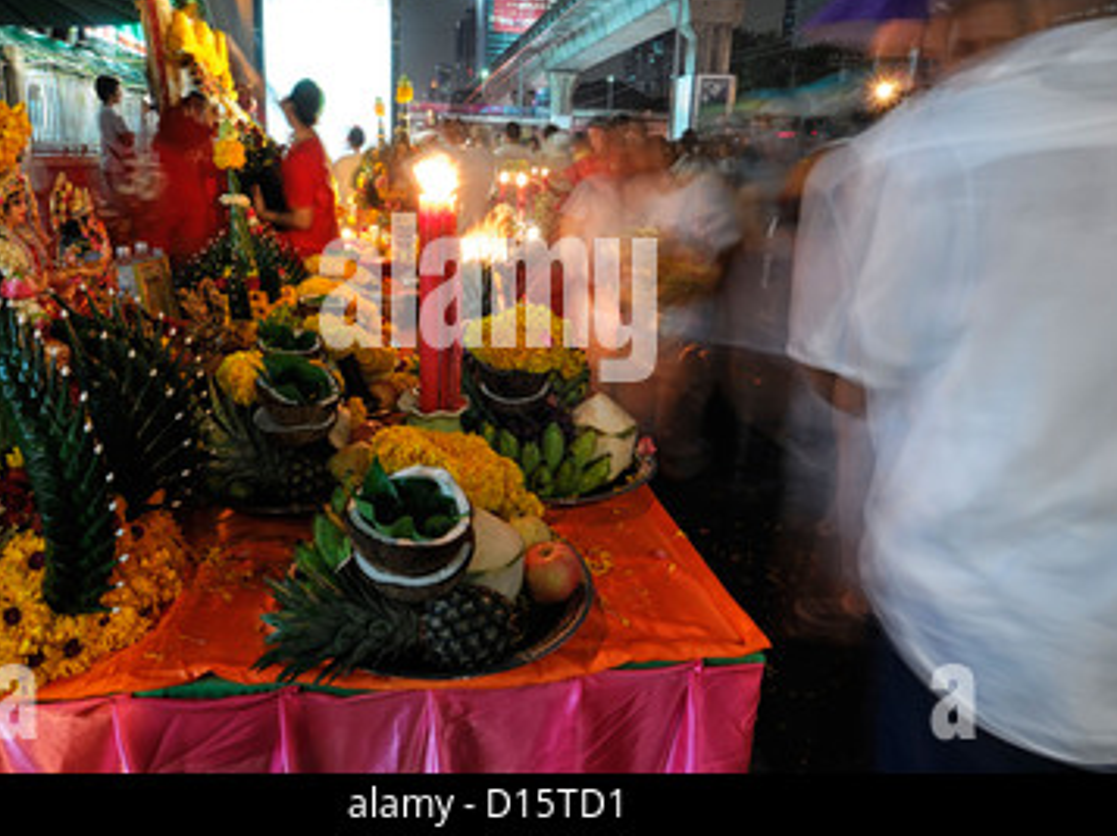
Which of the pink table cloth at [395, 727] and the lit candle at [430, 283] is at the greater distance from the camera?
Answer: The lit candle.
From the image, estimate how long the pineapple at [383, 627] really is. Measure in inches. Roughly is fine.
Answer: 11 inches or so.
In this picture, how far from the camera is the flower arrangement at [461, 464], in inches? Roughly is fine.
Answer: It's 43 inches away.
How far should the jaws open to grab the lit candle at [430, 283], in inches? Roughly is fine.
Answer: roughly 2 inches
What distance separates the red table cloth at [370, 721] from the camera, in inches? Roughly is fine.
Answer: The depth is 40 inches.
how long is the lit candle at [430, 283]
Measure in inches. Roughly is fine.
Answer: I'd put the lit candle at [430, 283] at 15 inches.
